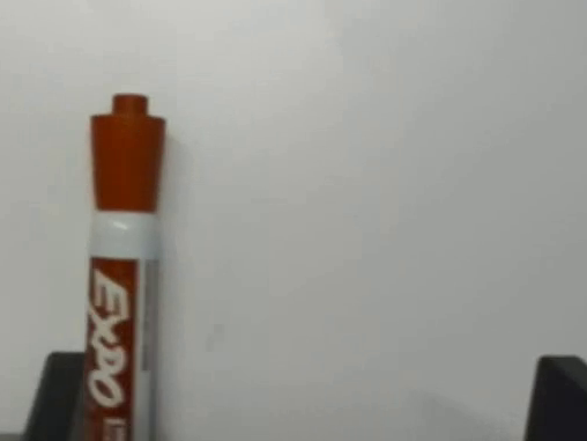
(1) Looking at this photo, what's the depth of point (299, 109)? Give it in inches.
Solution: The depth is 8.7 in.
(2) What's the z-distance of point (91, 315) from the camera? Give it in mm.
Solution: Estimated at 205 mm.
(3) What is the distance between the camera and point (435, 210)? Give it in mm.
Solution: 227 mm from the camera.
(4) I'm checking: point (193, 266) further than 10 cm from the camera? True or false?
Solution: true
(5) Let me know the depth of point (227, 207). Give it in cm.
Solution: Estimated at 21.9 cm.
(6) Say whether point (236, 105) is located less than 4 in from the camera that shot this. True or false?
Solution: false
